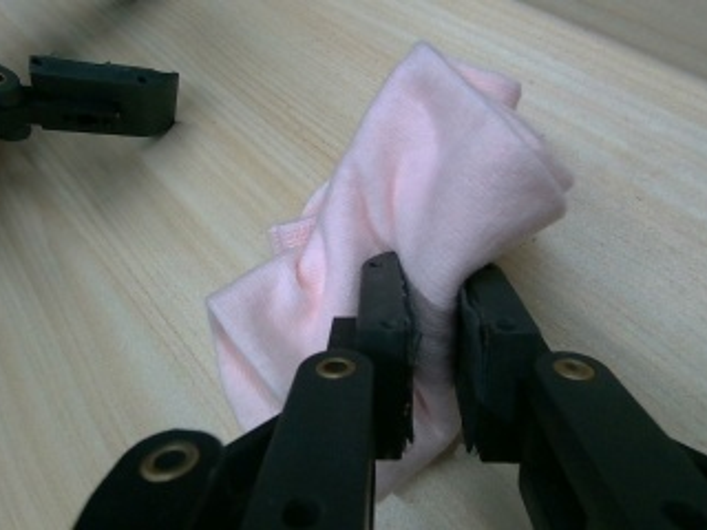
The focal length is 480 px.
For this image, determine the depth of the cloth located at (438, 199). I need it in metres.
0.082 m
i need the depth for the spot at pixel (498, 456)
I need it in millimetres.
71 mm
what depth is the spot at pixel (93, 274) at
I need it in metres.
0.148 m
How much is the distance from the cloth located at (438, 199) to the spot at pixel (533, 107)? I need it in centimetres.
5.6 cm
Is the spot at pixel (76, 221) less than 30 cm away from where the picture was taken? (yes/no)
yes
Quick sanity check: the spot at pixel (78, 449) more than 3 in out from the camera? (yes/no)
yes
